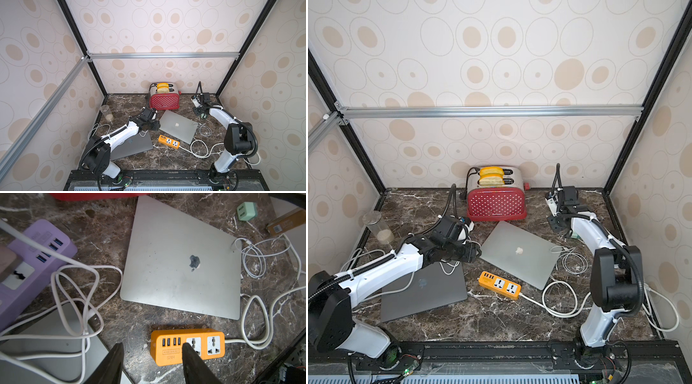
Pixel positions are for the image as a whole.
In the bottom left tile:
How far back from the lens is the orange power strip at (x=171, y=350)? Roughly is fine. -> 192 millimetres
For this image, determine the depth of the charger at (x=246, y=211). Roughly is fine. -> 311 millimetres
From where this photo was taken, how far away is the surface at (x=96, y=262)? Roughly is fine. -> 198 millimetres
how far away is the purple power strip at (x=33, y=259) from the camera in this shot
Roughly is fine. -> 145 millimetres
I need the actual distance from the charger at (x=246, y=211) to the surface at (x=96, y=241), not the on-screen one. Roughly is fine. -> 416 millimetres
Give the 3D distance separating the purple power strip at (x=33, y=259) and the orange power strip at (x=171, y=350). Roughly is fine. -> 246 millimetres
